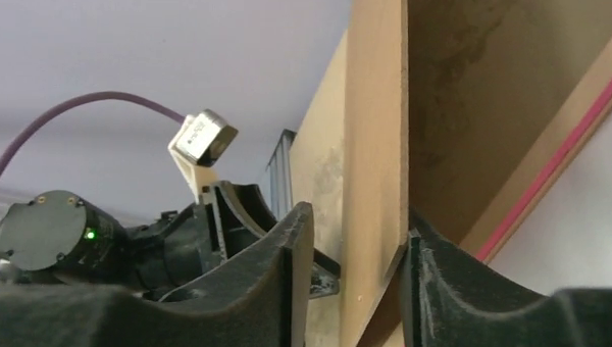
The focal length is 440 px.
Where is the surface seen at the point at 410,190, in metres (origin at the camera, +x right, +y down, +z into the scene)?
(0.081, 0.013, 0.336)

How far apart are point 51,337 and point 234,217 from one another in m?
0.311

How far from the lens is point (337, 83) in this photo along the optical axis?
56.7 cm

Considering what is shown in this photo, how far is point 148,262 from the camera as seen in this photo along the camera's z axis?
0.369m

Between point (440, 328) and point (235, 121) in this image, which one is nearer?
point (440, 328)

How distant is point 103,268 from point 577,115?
0.325 metres

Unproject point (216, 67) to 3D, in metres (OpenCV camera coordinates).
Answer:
(-0.128, -0.154, 0.663)

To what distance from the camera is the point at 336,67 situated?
58.2cm

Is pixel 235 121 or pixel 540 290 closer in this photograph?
pixel 540 290

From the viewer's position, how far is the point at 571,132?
0.600 feet

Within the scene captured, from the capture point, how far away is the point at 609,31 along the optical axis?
0.634 feet

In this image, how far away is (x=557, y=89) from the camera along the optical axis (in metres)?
0.216

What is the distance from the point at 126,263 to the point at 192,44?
1.218 ft

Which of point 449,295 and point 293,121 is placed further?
point 293,121

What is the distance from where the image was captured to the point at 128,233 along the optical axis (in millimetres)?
368

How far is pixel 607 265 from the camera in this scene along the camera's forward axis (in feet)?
0.556

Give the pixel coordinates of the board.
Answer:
(376, 116)

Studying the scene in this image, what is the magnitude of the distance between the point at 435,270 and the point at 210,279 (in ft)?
0.141
